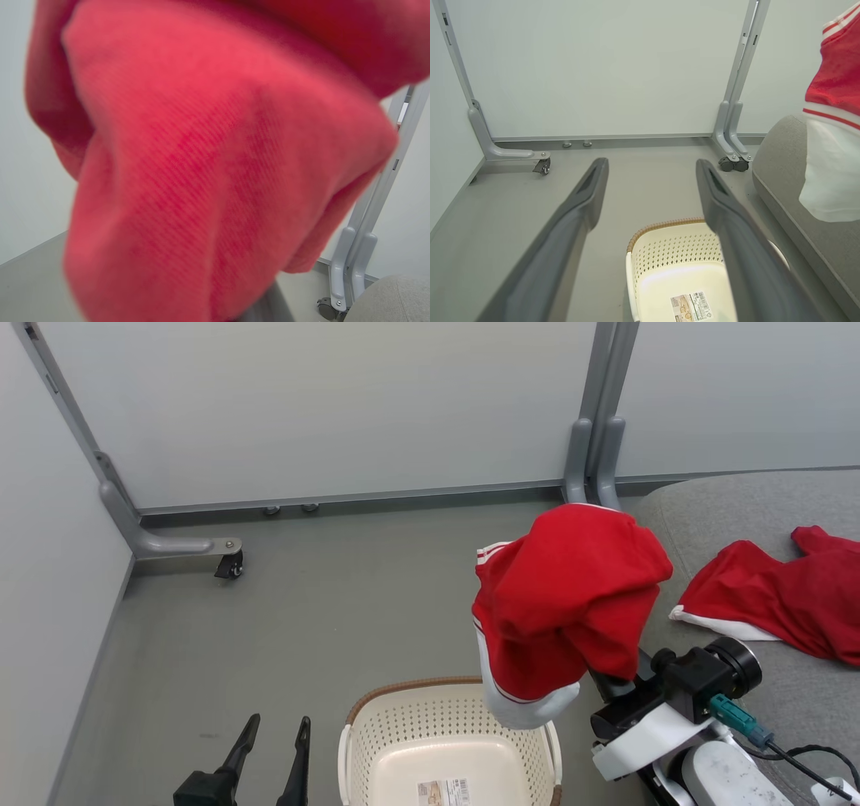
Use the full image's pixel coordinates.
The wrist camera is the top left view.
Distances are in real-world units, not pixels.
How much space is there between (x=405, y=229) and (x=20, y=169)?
1184 millimetres

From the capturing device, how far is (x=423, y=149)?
0.652 metres

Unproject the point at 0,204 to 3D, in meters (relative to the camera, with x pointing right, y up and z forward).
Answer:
(-0.603, -0.124, 0.555)

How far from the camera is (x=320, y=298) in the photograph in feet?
2.461

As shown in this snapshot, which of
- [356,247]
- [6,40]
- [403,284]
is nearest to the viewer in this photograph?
[403,284]

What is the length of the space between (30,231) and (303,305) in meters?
0.916

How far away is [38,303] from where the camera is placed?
22.82 inches

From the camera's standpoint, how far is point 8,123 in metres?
0.537

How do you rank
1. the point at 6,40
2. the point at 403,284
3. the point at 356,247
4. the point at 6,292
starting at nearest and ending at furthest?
the point at 403,284 < the point at 6,40 < the point at 6,292 < the point at 356,247

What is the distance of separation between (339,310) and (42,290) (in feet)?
2.960

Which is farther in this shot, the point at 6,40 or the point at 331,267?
the point at 331,267

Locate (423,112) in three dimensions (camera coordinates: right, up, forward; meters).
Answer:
(0.586, 0.136, 0.634)

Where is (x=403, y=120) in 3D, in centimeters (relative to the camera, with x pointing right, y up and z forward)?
(54.8, 11.6, 65.6)

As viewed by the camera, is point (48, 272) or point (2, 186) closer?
point (2, 186)

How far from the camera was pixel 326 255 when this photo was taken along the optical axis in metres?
0.816

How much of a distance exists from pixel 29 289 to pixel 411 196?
3.967 ft

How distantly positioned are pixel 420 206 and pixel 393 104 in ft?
1.060

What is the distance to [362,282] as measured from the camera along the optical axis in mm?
743

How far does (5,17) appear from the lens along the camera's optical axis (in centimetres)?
48.7

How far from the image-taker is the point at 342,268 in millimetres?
785

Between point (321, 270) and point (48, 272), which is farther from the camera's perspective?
point (321, 270)

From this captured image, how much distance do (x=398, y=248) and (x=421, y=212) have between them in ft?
0.454

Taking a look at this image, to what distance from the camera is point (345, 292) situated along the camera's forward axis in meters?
0.714
